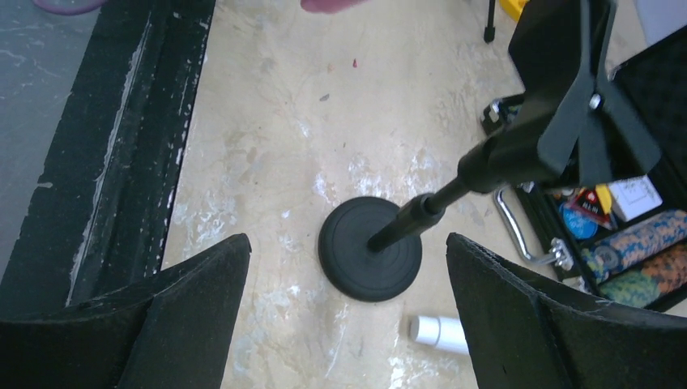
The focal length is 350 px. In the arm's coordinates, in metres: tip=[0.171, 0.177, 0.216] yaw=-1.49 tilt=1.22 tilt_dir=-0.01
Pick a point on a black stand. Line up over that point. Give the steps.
Black stand: pixel (576, 142)
Going straight down, the gripper lands at: (296, 308)
Offset right in the image ~ 0.066 m
Offset up in the image ~ 0.030 m
Image right, in the arm's axes = (cos(yaw), sin(yaw)) = (cos(-1.49), sin(-1.49)) = (0.081, -0.997)
Image up, in the arm's axes = (-sin(yaw), cos(yaw)) = (0.997, 0.081)
Move = offset right * image right + offset up * image up = 0.066 * (0.081, -0.997) + 0.030 * (0.997, 0.081) = (0.035, -0.063) m
Target = tip + move = (0.171, 0.177) + (0.035, -0.063) = (0.206, 0.114) m
Distance to move = sqrt(0.035**2 + (-0.063)**2) = 0.072 m
Already lined up (within 0.02 m)? 0.072 >= 0.02, so no
